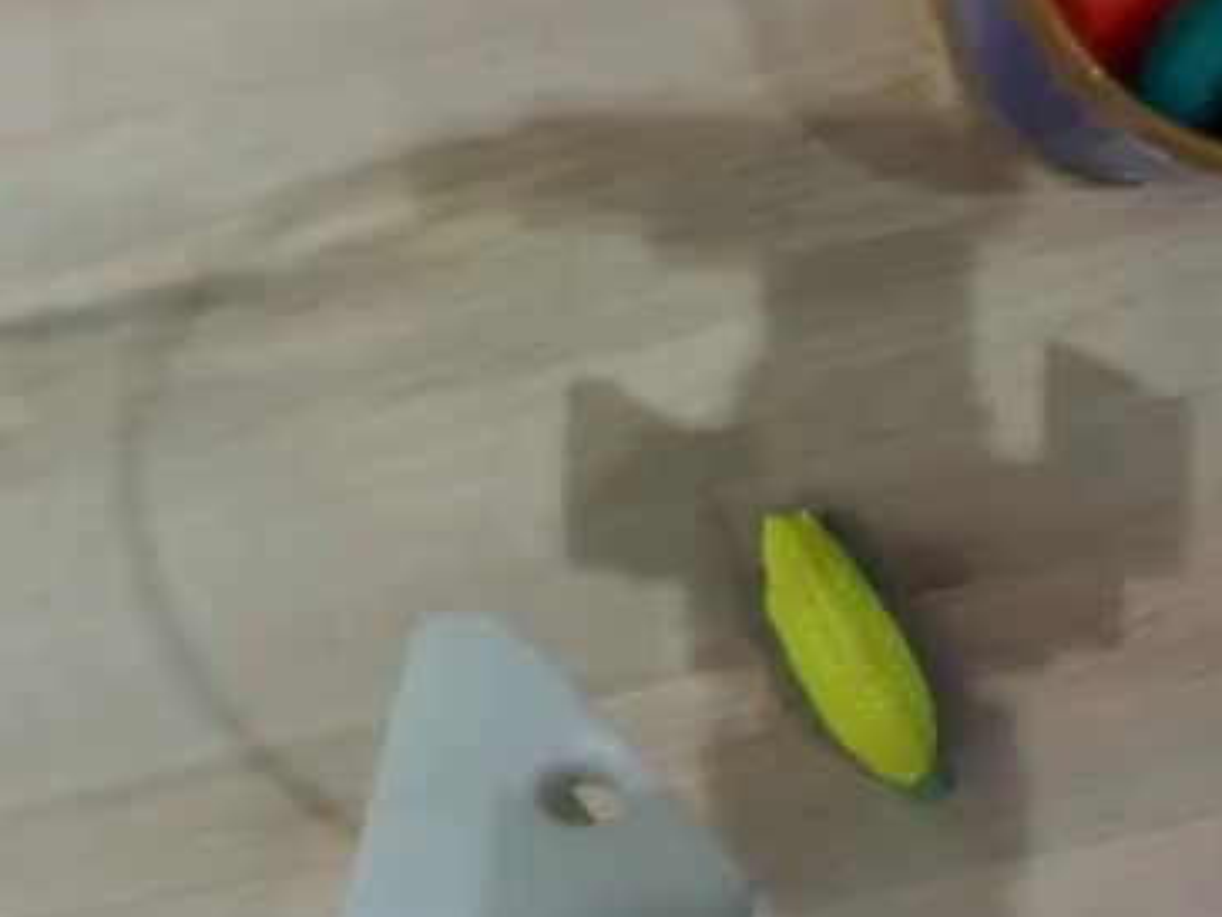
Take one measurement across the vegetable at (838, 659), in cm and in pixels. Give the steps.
Physical size ≈ 3.4 cm
Opposite edges: (797, 682), (901, 627)
Size in pixels = √((901 - 797)² + (682 - 627)²) = 118 px
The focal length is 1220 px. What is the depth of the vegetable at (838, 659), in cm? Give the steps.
Depth = focal length × physical size / size in pixels = 1220 × 3.4 / 118 = 35.2 cm
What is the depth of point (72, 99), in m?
0.361
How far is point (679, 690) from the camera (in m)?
0.369
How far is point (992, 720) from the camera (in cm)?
37.2
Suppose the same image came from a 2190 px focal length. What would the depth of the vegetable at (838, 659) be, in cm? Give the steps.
Depth = focal length × physical size / size in pixels = 2190 × 3.4 / 118 = 63.1 cm
